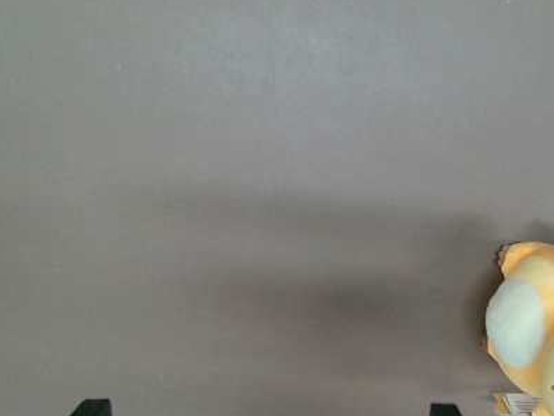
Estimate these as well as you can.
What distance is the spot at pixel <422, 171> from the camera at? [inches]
22.2 inches
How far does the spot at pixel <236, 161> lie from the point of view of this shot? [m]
0.575 meters
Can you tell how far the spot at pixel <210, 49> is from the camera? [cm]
55.6 centimeters
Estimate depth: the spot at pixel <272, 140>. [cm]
56.8 centimeters
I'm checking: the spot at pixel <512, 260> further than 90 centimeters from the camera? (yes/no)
no
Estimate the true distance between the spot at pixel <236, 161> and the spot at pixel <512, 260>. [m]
0.296 meters
